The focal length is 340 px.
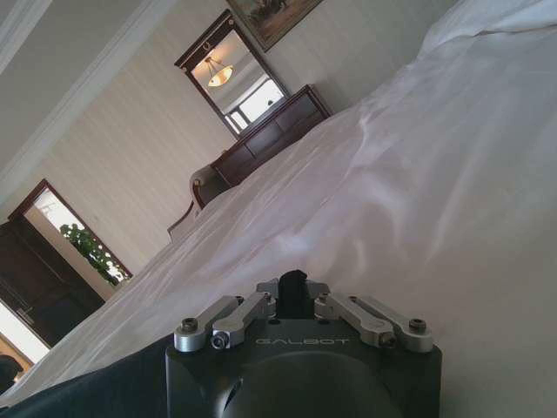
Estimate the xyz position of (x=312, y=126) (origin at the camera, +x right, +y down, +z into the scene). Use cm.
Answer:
(32.8, -73.2, 291.0)

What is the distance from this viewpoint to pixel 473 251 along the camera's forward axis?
0.153 meters

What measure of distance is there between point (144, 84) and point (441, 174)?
386.1 cm

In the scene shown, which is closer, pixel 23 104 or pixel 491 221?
pixel 491 221

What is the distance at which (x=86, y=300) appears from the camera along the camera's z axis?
14.986 ft

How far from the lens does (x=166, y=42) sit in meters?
3.352

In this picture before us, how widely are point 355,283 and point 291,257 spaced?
0.104m

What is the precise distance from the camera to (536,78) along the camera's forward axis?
0.736ft

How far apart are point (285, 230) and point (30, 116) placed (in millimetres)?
4107

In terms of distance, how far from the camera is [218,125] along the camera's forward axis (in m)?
3.551

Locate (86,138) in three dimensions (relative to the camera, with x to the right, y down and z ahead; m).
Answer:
(-2.147, -0.843, 3.875)

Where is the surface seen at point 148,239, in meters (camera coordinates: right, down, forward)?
(-1.548, 0.326, 4.188)

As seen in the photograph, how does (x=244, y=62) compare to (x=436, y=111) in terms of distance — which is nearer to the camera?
(x=436, y=111)

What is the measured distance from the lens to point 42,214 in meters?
4.506

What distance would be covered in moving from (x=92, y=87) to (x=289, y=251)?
159.95 inches

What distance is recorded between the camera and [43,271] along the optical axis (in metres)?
4.352

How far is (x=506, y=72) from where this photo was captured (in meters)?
0.280

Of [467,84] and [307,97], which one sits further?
[307,97]

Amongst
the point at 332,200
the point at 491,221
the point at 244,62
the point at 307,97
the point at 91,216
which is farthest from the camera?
the point at 91,216

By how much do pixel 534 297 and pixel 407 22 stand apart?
3.434m

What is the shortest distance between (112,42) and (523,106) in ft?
12.888

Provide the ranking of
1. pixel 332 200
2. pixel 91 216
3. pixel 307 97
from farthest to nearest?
pixel 91 216 → pixel 307 97 → pixel 332 200

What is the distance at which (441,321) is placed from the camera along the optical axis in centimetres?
13.8
